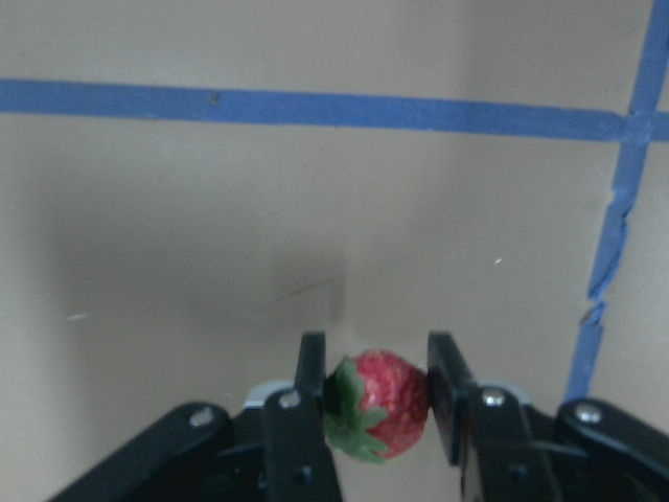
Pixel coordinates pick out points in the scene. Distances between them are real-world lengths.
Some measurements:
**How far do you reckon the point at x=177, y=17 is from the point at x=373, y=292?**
roughly 0.107 m

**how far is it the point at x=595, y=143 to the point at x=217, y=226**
roughly 0.129 m

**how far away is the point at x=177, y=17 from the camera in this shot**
roughly 0.143 m

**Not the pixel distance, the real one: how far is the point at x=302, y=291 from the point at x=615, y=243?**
roughly 0.113 m

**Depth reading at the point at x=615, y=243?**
roughly 0.174 m

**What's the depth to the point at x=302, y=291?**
roughly 0.172 m

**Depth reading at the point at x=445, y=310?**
roughly 0.178 m

